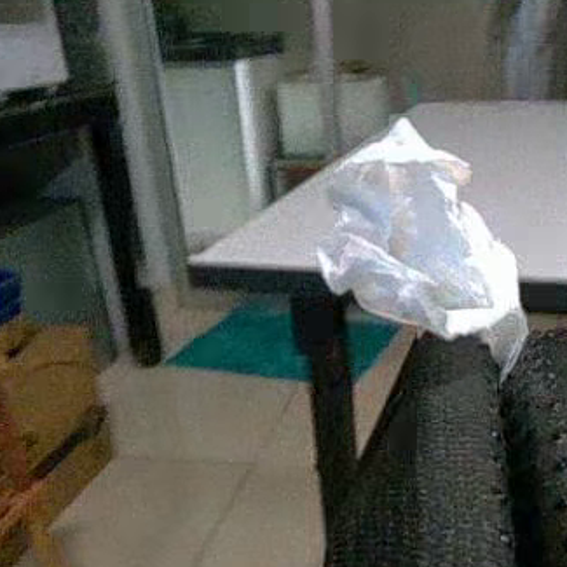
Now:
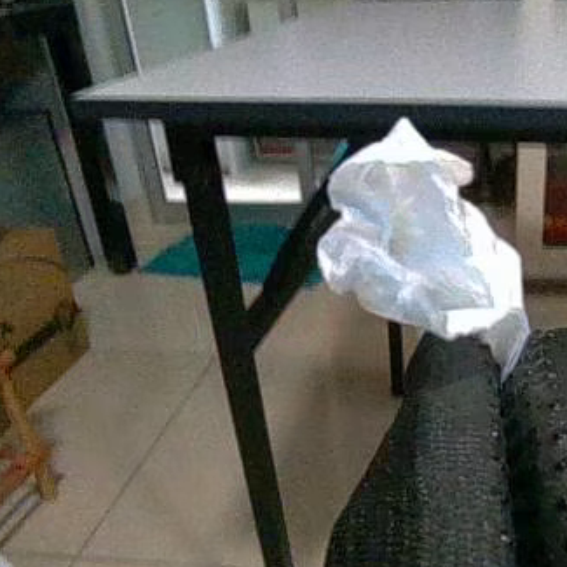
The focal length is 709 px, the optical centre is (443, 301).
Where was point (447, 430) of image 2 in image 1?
on the gripper
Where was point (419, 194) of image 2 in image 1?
moved
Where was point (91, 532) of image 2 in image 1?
out of view
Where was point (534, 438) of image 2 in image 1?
on the gripper
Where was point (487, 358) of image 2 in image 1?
on the gripper
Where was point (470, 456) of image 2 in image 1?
on the gripper
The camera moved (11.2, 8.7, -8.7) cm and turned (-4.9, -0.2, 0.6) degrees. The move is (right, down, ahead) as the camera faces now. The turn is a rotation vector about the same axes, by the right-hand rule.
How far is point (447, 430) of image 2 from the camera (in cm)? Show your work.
Same point in image 1: it moves with the camera, so can't triangulate
Depth ≈ 6.7 cm
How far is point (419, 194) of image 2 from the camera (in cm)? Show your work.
Same point in image 1: it moved, so can't triangulate
Depth ≈ 9.2 cm
